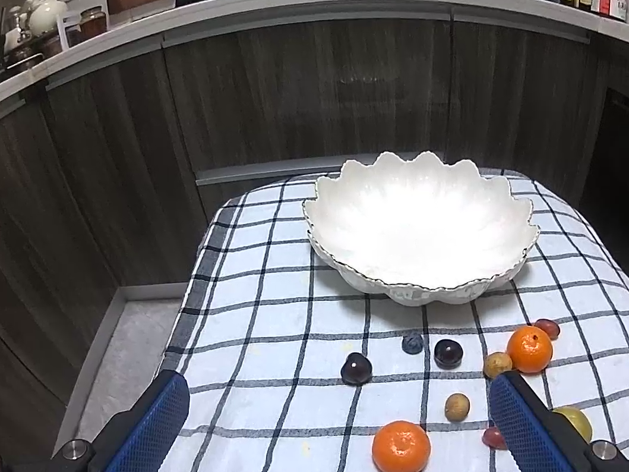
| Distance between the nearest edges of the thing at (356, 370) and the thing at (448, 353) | 6.0 centimetres |
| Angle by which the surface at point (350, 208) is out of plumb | 44 degrees |
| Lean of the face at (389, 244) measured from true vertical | 89 degrees |
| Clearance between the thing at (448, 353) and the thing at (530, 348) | 4.7 centimetres |
